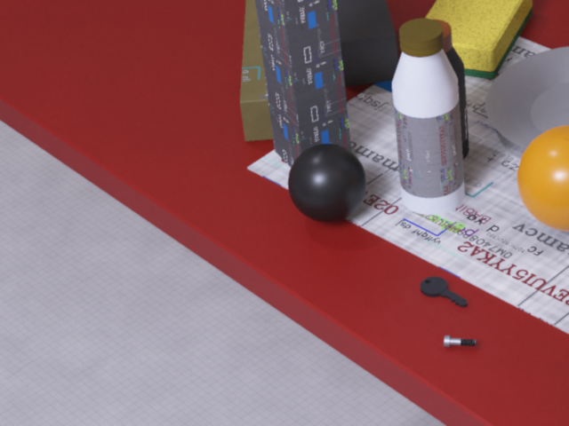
camera-to-key at pixel column 440, row 289 distance: 136 cm
camera depth of the sponge at pixel column 483, row 30: 157 cm
the spot at column 547, row 3 z-depth: 165 cm
range the sponge at pixel column 483, row 30 to the key at pixel column 440, row 289: 29 cm
farther object (the spot at column 124, row 320 | the box at pixel column 366, row 42): the spot at column 124, row 320
